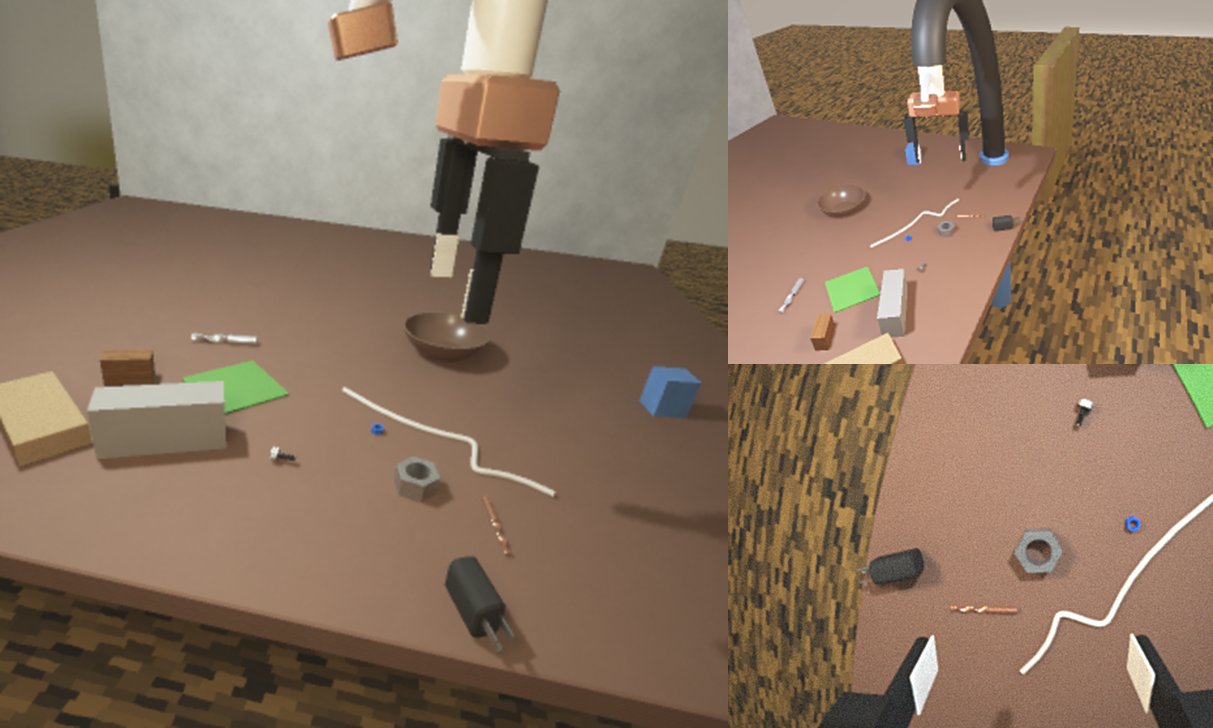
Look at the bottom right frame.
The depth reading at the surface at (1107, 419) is 32.6 centimetres.
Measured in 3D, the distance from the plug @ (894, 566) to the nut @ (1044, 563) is 14.1 centimetres.
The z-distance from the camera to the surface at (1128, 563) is 35.2 centimetres.
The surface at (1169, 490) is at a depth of 33.0 centimetres.
